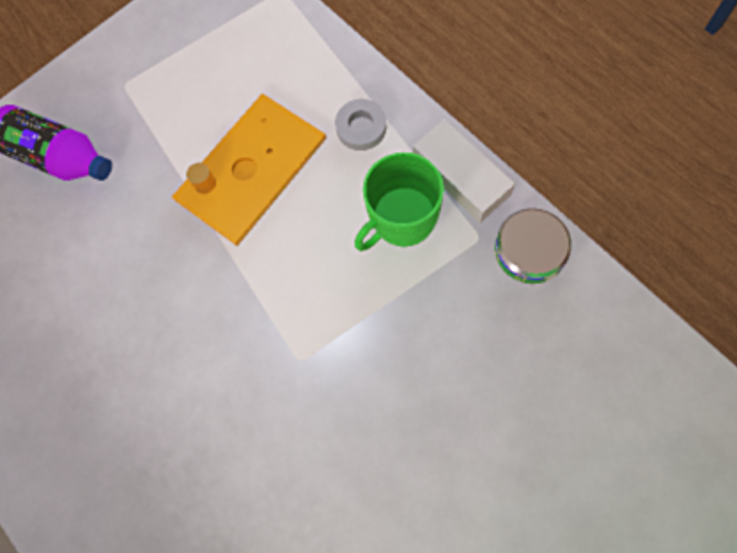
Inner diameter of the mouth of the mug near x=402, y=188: 84 millimeters
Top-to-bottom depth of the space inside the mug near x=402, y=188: 85 millimeters
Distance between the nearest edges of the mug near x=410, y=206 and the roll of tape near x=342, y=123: 62 millimeters
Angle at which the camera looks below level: 74°
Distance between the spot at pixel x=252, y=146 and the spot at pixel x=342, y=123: 120 millimeters
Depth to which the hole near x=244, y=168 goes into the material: 8 millimeters
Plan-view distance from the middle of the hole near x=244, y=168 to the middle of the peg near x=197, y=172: 53 millimeters
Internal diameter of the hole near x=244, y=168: 33 millimeters
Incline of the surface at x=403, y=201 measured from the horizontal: 0°
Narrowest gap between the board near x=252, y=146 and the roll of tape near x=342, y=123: 14 millimeters
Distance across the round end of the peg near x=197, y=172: 29 millimeters
